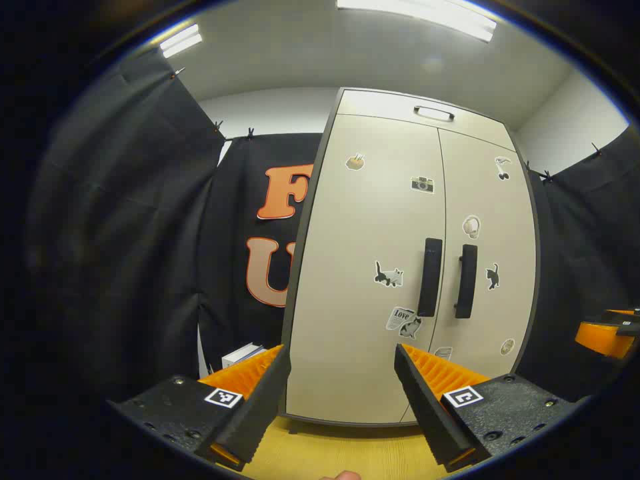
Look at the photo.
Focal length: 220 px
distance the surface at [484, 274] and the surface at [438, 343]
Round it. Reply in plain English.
The distance from the surface at [484, 274] to the surface at [438, 343] is 7 inches.
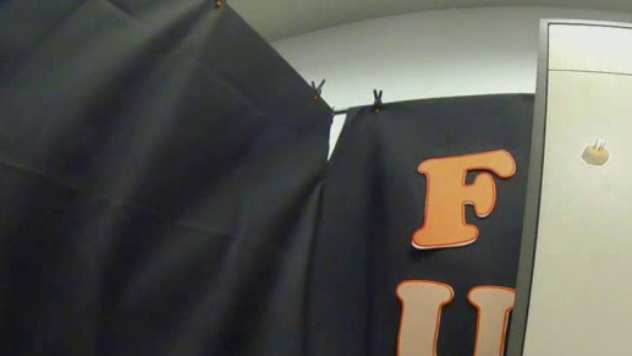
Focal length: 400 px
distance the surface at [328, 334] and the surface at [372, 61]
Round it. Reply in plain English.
The distance from the surface at [328, 334] to the surface at [372, 61] is 67 inches.
